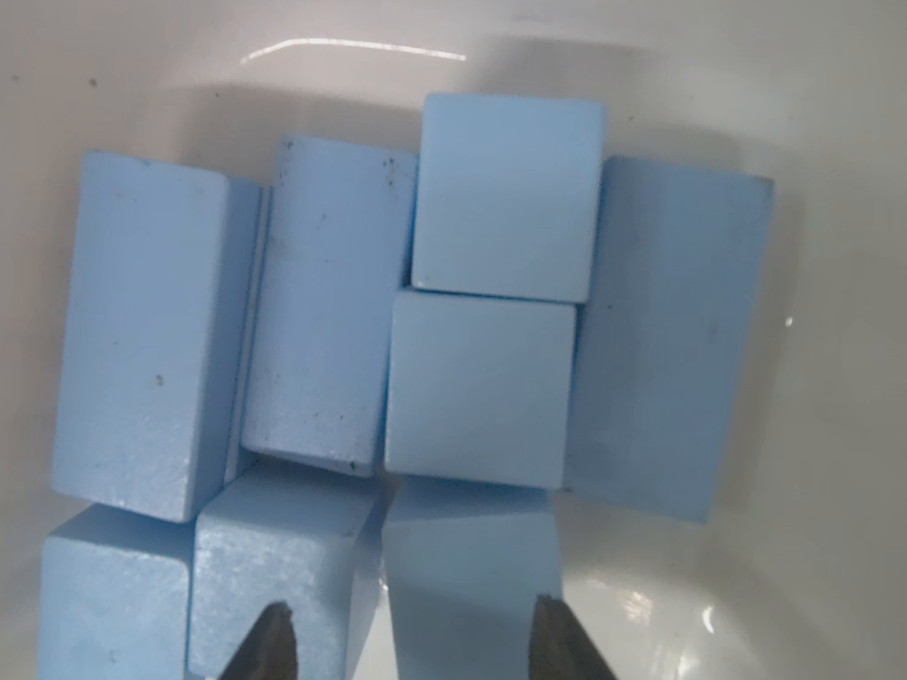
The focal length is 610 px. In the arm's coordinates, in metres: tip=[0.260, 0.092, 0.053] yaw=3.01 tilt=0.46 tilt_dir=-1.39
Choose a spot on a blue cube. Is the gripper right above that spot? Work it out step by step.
Blue cube: pixel (473, 578)
Going straight down, the gripper lands at: (427, 591)
Gap right in the image ≈ 0.009 m
Gap up in the image ≈ 0.002 m
Image right, in the arm's axes = (cos(yaw), sin(yaw)) = (cos(3.01), sin(3.01)) = (-0.991, 0.131)
Image up, in the arm's axes = (-sin(yaw), cos(yaw)) = (-0.131, -0.991)
Move = gap right × image right + gap up × image up = 0.009 × (-0.991, 0.131) + 0.002 × (-0.131, -0.991) = (-0.009, -0.001) m
Goal = tip + move = (0.260, 0.092) + (-0.009, -0.001) = (0.251, 0.091) m
Distance to move = √((-0.009)² + (-0.001)²) = 0.009 m
Lined up (within 0.02 m)? 0.009 < 0.02, so yes
